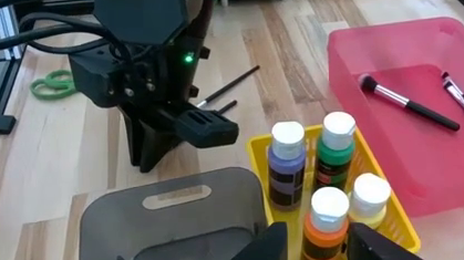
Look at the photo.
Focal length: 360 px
Which way, rightward or leftward in the camera's view, must the white cap at (330, 200) be slid to knock into the handle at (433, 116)? rightward
To set a sponge in the opposite half of the image from the handle, should the robot put it in the right or left half? left
A laser rangefinder at the camera fires one pulse that strikes both the handle and the white cap at (330, 200). Does the reflection off the handle come back later? yes
Discarding the one that sits lower in the picture, which of the white cap at (330, 200) or the handle is kept? the handle
Compared with the handle, does the white cap at (330, 200) need the focus ring turned more toward infinity? no
Suppose the image is cut in two down the middle and only the right piece is saved. Is the red tray at (447, 172) in the saved piece? yes
